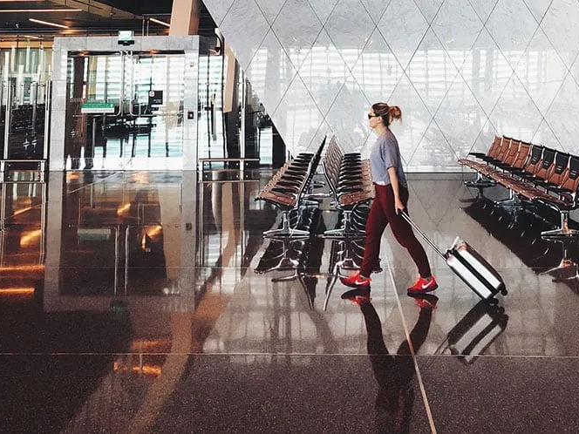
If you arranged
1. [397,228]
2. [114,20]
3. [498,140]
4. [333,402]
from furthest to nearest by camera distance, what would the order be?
[114,20] > [498,140] > [397,228] > [333,402]

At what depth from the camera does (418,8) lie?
15593mm

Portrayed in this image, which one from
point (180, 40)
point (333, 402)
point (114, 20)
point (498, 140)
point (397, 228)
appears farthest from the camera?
point (114, 20)

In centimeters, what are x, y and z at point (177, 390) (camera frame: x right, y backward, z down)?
(-52, -331, 81)

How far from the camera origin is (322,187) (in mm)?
12811

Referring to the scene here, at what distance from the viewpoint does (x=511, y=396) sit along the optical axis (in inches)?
128

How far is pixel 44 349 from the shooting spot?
3.93 meters

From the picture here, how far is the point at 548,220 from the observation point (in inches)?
366

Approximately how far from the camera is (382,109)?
16.8 feet

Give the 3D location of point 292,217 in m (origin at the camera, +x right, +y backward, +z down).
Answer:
(0.04, -9.33, 0.01)

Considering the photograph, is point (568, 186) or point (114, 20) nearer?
point (568, 186)

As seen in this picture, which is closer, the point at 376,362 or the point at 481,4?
the point at 376,362

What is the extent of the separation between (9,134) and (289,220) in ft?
36.5

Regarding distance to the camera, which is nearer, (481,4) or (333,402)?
(333,402)

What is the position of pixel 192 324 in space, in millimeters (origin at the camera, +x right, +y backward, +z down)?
(-601, -4420, 667)

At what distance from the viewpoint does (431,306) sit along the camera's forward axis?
490cm

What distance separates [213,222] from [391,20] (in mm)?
8800

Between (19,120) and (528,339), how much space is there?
15.8 metres

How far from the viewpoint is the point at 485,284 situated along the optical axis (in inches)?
193

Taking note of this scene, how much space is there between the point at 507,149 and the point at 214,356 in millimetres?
9899

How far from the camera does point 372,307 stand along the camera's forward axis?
16.0 feet

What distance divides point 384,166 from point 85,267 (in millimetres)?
2755

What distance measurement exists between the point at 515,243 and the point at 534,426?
480cm
